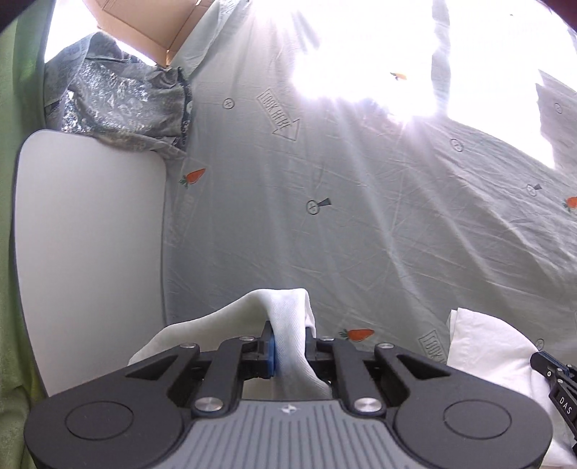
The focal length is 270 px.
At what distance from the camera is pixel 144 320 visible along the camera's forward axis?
23.25 inches

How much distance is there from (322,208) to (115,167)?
0.466 metres

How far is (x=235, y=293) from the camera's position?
59.9 centimetres

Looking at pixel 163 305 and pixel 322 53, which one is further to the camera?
pixel 163 305

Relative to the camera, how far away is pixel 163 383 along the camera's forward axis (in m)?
0.064

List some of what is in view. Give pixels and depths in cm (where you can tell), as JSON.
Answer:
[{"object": "white garment", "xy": [285, 310]}, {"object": "pale grey-green bed sheet", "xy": [360, 224], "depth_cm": 48.6}, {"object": "white rounded board", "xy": [89, 231], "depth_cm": 43.0}, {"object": "crumpled grey patterned garment", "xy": [119, 104], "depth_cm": 46.5}]

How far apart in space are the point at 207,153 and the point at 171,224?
0.676 feet

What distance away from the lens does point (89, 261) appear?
423 mm

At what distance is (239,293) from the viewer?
1.954 ft

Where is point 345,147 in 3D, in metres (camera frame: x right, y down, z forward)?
(0.114, -0.218, 0.484)

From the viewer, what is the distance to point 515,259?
369mm

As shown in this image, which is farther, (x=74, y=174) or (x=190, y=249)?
(x=190, y=249)

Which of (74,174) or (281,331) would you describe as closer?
(281,331)

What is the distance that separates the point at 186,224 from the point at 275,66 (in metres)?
0.448

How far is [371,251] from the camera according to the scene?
48.2cm

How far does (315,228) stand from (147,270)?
41.0 cm

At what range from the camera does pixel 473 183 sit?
1.317 ft

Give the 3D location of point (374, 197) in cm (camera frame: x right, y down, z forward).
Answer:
(16.3, -11.5, 47.3)
